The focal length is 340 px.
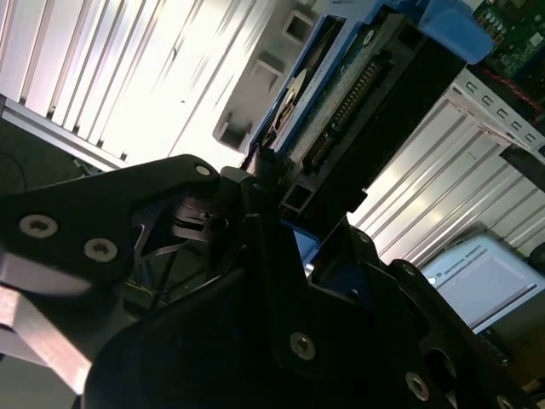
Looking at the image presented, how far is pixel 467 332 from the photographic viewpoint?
10.5 centimetres

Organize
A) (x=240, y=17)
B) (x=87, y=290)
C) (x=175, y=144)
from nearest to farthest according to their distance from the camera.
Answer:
(x=87, y=290) < (x=240, y=17) < (x=175, y=144)

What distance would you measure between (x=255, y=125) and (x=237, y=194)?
400 mm

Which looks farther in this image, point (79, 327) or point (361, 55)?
point (361, 55)

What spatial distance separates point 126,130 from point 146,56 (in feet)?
0.39

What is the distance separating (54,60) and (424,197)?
60.6 centimetres

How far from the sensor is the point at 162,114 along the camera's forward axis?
506mm

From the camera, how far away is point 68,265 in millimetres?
64

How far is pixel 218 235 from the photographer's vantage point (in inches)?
4.55

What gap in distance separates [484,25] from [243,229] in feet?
1.57

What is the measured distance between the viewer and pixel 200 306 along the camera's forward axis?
0.07 metres

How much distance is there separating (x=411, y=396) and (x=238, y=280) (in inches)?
1.80

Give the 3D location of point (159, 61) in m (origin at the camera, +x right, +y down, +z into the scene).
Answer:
(-0.155, -0.195, 0.466)

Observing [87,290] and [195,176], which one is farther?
[195,176]

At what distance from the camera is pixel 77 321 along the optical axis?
0.07m

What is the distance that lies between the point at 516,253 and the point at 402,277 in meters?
0.67

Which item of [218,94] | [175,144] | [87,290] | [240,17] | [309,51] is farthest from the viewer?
[175,144]

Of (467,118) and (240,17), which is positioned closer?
(240,17)

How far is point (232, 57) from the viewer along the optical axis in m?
0.46

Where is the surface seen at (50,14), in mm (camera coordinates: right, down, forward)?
(-289, -246, 436)

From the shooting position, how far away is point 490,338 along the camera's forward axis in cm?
191.9

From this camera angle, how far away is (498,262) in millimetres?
604

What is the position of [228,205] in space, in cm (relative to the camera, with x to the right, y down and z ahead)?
(-1.5, 0.1, 11.6)
